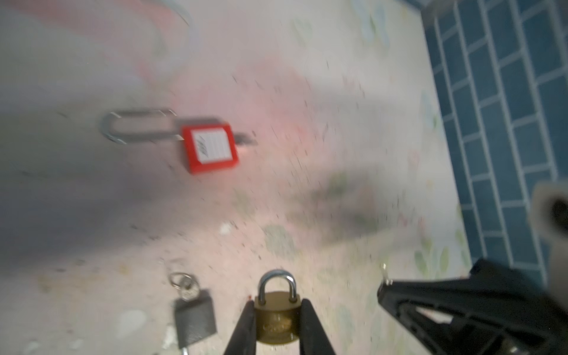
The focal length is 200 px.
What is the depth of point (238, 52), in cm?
23.9
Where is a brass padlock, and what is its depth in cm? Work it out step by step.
Location: (277, 321)
Opposite edges: (254, 305), (300, 308)
Apparent size = √((300 - 254)² + (308 - 305)²) = 46 px
True size ≈ 2.0 cm
Depth = focal length × true size / apparent size = 200 × 2.0 / 46 = 8.7 cm
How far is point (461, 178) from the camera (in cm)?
50.2
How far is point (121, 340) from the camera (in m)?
0.156
